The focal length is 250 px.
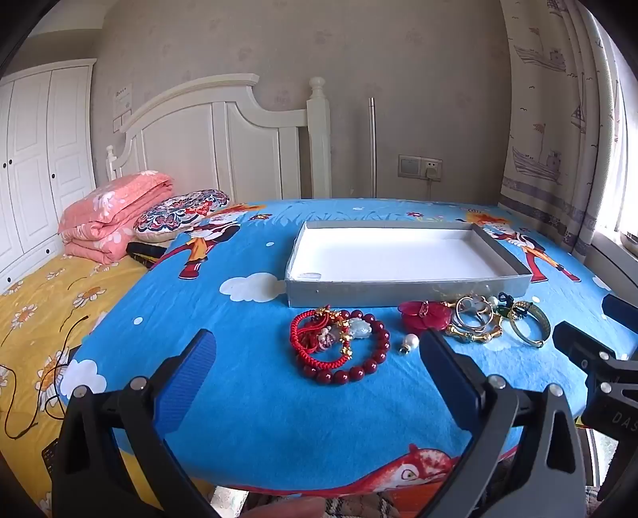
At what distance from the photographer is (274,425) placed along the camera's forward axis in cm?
13.4

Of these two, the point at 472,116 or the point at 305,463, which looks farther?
the point at 472,116

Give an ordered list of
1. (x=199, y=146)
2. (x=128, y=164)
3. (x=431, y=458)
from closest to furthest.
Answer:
(x=431, y=458) < (x=199, y=146) < (x=128, y=164)

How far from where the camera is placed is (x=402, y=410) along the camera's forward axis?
0.452ft

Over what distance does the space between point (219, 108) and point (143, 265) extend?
0.720m

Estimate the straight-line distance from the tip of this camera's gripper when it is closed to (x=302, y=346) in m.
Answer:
0.066

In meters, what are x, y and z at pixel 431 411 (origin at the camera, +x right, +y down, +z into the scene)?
(0.078, 0.102, 0.133)

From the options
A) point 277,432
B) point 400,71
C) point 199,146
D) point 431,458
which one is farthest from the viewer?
point 199,146

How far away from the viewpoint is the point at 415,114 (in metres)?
0.744

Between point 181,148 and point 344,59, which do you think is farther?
point 181,148

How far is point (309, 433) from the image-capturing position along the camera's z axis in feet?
0.422

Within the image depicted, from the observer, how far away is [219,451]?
0.369ft

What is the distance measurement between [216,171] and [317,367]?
3.510 feet

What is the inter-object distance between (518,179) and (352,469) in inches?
31.55

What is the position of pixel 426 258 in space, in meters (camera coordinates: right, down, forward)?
(0.150, -0.005, 0.318)

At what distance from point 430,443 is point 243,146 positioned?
3.533 ft

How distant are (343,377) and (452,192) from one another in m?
0.921

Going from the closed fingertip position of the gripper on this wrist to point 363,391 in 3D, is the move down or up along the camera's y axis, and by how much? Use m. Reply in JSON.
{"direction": "down", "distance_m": 0.057}

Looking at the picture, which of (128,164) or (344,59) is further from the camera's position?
(128,164)

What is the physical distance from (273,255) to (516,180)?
72.6 centimetres

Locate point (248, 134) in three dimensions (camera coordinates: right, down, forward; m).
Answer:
(-0.288, -0.527, 0.889)

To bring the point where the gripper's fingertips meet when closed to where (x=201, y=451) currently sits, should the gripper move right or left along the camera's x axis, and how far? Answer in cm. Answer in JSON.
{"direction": "left", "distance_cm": 7.5}

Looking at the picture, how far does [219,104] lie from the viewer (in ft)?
2.777

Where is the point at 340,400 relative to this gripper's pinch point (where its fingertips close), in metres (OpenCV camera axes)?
(0.016, 0.061, 0.020)

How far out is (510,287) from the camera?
21.8cm

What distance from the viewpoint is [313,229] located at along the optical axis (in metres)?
0.378

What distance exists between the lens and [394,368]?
17.2 centimetres
